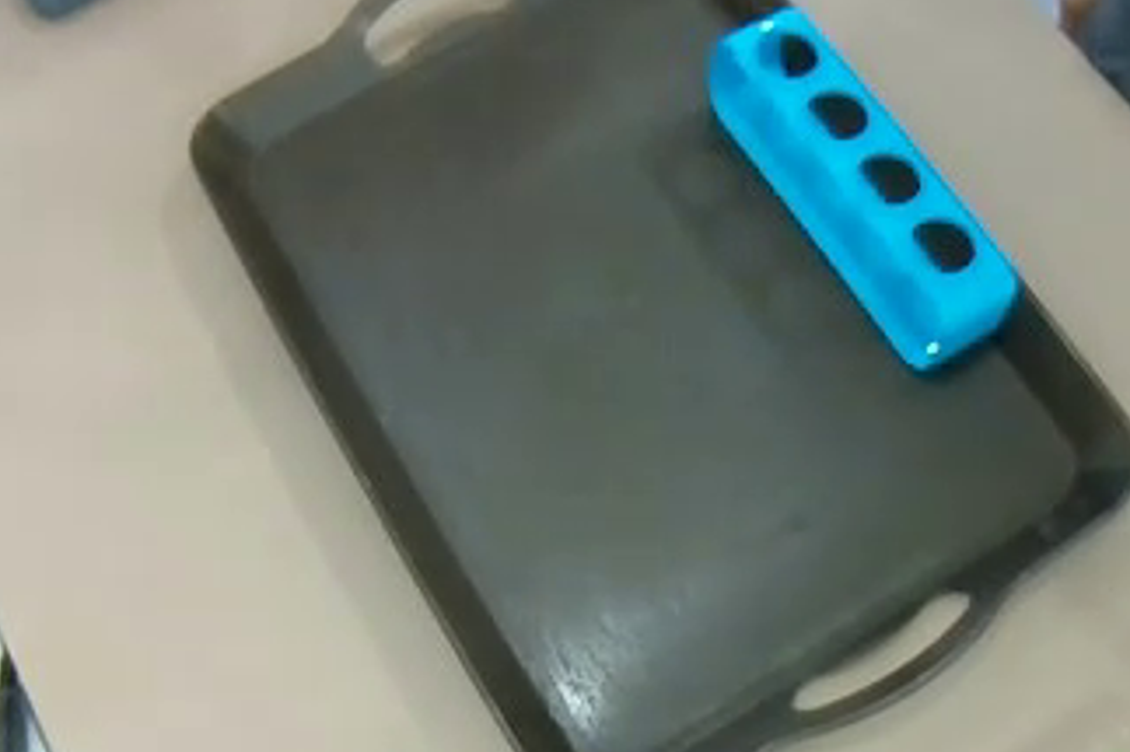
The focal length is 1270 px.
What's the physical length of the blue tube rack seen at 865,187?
17.7 centimeters

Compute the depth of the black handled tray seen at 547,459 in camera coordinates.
53.6 centimeters

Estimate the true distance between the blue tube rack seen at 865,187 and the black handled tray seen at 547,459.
18.0 centimeters

